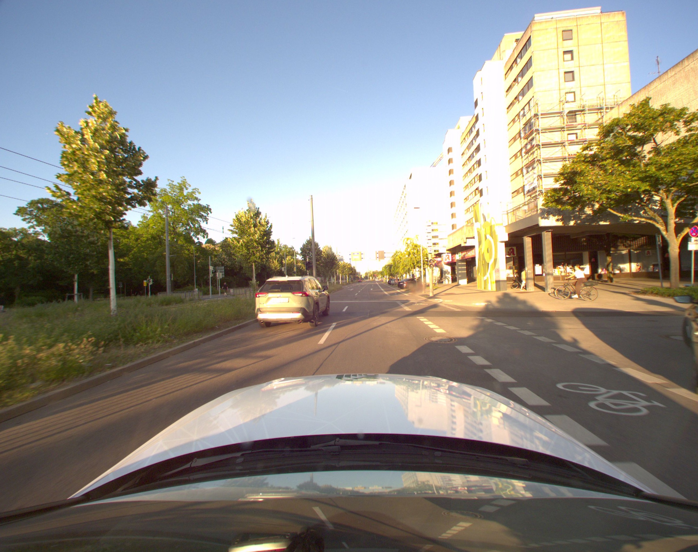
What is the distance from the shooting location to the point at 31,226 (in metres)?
60.7

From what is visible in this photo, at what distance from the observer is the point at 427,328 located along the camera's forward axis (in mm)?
7521

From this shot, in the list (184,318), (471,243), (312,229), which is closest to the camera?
(184,318)

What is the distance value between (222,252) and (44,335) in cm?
5937

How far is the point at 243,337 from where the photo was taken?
7.07m

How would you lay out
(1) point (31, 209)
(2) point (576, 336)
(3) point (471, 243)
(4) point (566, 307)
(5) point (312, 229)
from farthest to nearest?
(1) point (31, 209), (3) point (471, 243), (5) point (312, 229), (4) point (566, 307), (2) point (576, 336)

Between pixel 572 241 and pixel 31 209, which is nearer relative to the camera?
pixel 572 241

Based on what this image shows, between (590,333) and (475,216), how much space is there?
21.8 meters

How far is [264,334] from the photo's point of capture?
731 centimetres

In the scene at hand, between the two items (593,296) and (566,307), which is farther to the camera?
(593,296)

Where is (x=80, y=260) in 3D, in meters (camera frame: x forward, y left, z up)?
(17.45, 18.28, 0.90)

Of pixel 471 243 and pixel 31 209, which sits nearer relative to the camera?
pixel 471 243

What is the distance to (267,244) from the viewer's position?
55.8 ft

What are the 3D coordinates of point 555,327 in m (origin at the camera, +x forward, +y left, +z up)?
(7.07, -5.46, -1.41)

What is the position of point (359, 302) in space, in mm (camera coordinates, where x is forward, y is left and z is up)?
(17146, -397, -1838)

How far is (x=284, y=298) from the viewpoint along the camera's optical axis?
24.7 feet

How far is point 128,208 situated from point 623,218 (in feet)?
71.6

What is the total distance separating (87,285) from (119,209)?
44.5 metres

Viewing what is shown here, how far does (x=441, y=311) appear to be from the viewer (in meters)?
11.6

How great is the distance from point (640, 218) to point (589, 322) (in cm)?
1055

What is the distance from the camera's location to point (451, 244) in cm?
3306

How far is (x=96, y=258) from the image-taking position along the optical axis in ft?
59.7

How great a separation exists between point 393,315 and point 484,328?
3.78 meters
